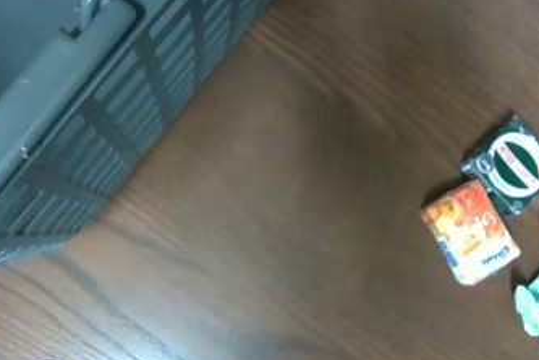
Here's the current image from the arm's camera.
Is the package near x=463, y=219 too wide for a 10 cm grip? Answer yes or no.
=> no
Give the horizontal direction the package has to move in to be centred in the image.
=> left
